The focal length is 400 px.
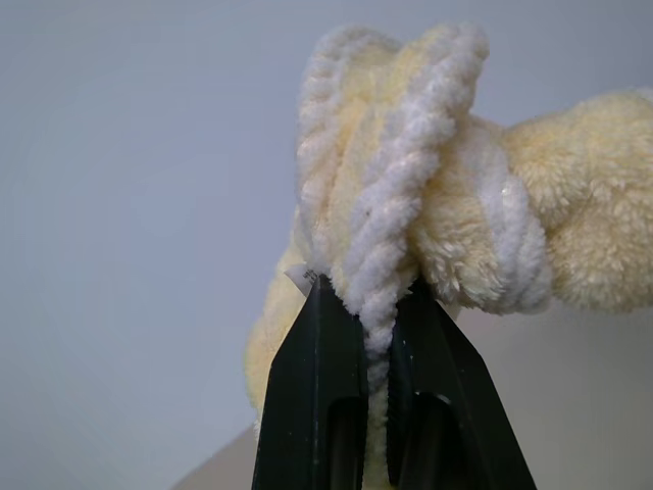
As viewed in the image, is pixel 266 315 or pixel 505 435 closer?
pixel 505 435

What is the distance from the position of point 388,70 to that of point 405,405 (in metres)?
0.058

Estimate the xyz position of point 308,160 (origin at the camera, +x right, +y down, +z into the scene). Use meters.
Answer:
(-0.002, -0.016, 0.076)

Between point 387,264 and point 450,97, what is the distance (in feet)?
0.092

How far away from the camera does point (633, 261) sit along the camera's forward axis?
0.066 meters

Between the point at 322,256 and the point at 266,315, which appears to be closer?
the point at 322,256

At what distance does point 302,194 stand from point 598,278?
53 mm

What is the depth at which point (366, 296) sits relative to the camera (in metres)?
0.066

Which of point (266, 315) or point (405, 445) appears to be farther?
point (266, 315)

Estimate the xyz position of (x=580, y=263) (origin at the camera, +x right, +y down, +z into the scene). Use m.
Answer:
(0.044, 0.003, 0.068)

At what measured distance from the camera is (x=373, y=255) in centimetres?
6.4

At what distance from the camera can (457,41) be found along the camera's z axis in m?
0.067

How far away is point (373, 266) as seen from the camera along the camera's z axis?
65 millimetres

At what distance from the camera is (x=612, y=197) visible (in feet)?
0.216

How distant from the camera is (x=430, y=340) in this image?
6.3cm

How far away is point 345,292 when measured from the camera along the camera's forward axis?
0.223 ft

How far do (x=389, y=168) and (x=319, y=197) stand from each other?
1.6 cm

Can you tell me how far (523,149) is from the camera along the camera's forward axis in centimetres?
7.2

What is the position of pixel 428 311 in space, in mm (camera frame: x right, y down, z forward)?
(18, 11, 68)
